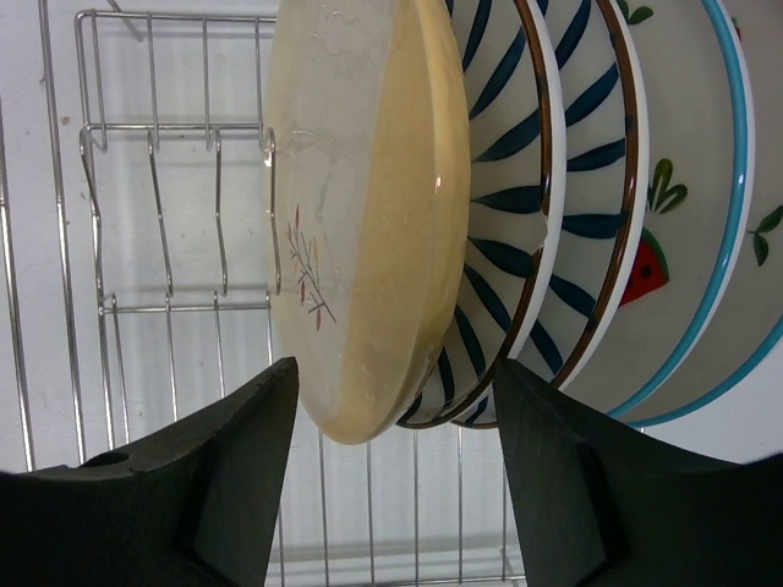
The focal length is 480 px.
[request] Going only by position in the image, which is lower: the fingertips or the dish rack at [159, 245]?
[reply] the fingertips
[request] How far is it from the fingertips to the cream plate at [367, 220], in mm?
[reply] 50 millimetres
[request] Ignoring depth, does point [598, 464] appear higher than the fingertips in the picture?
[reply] no
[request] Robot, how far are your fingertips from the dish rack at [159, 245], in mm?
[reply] 229 millimetres
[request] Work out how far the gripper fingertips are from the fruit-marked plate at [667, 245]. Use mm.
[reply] 95 millimetres
